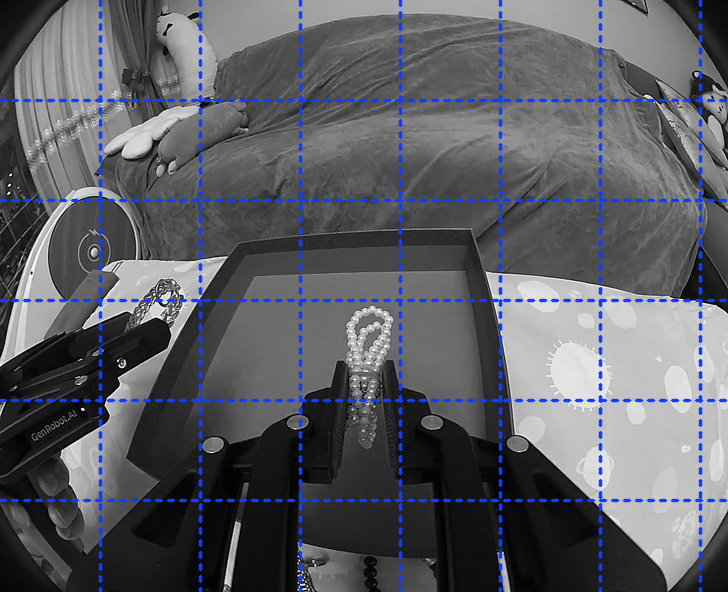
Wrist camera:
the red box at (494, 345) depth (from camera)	16.1 cm
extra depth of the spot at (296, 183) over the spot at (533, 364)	49.5 cm
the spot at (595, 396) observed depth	15.6 cm
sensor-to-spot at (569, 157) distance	50.5 cm
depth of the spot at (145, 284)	33.7 cm
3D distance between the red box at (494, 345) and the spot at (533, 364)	6.4 cm
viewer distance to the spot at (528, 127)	61.6 cm
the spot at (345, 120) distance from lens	83.5 cm
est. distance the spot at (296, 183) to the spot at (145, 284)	47.5 cm
